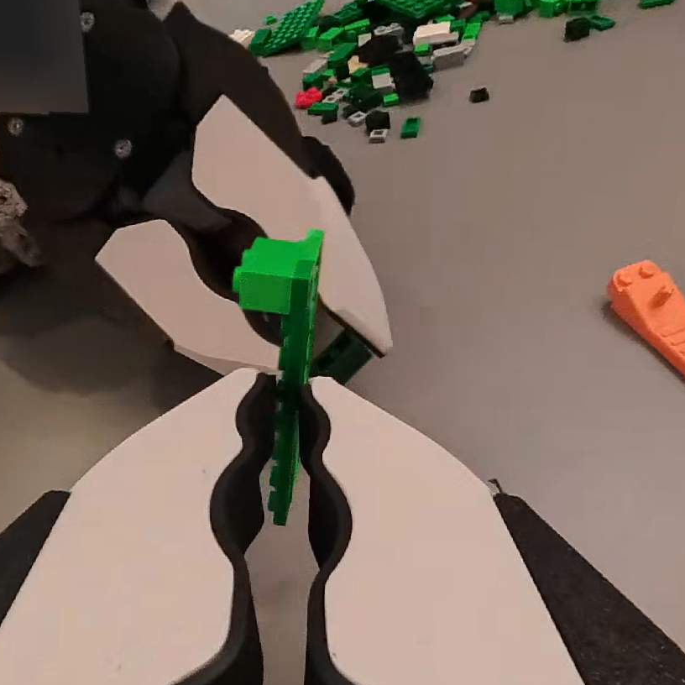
distance camera to the spot at pixel (484,530) (cm) = 8.8
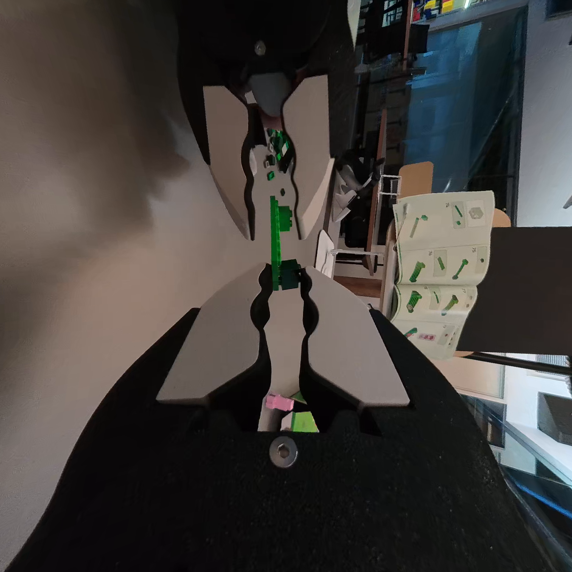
distance camera to the spot at pixel (385,214) (cm) = 257.4
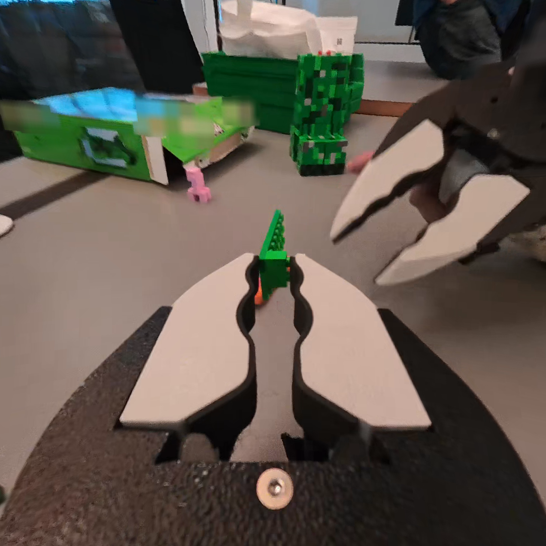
distance camera to the spot at pixel (73,427) (cm) = 6.1
